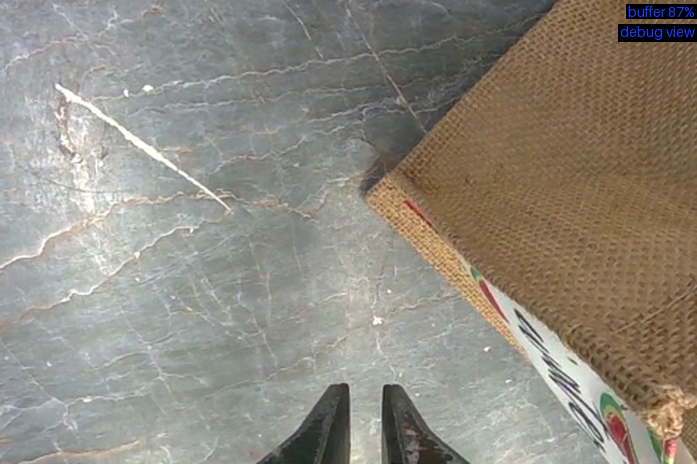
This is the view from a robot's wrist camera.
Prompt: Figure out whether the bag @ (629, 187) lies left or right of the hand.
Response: right

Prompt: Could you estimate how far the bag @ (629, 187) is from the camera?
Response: 167 mm

